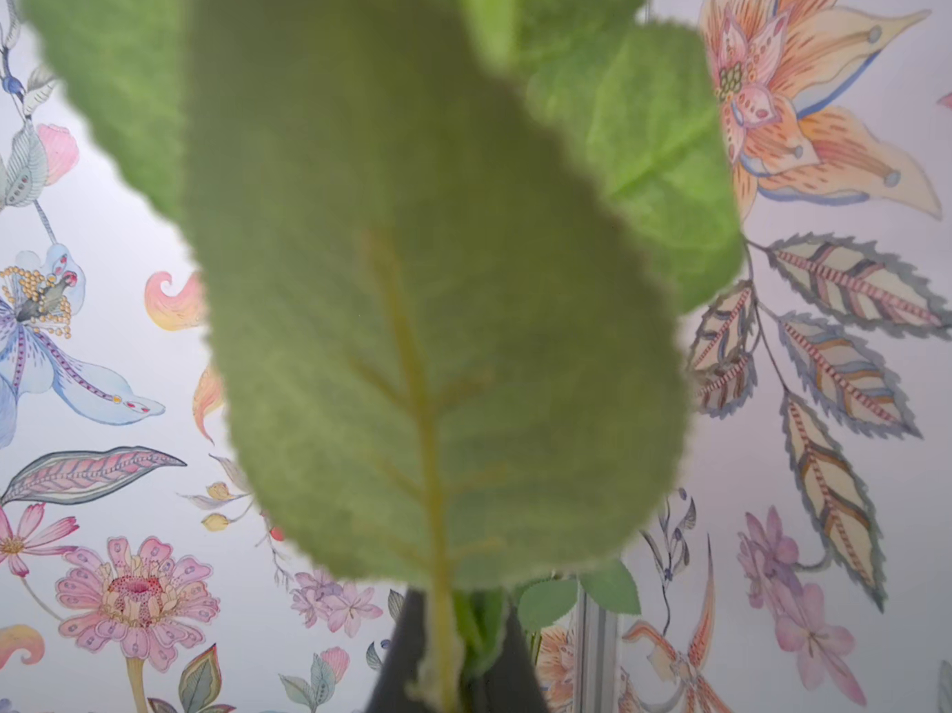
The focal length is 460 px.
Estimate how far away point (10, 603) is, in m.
0.450
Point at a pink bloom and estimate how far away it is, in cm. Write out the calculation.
Position in the image: (143, 592)
Edge pixels: (122, 648), (155, 538)
Size in pixels = √((155 − 122)² + (648 − 538)²) = 115 px
Physical size ≈ 12.0 cm
Distance from the camera = focal length × physical size / size in pixels = 460 × 12.0 / 115 = 48.0 cm
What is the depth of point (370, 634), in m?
0.513
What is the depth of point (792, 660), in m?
0.292
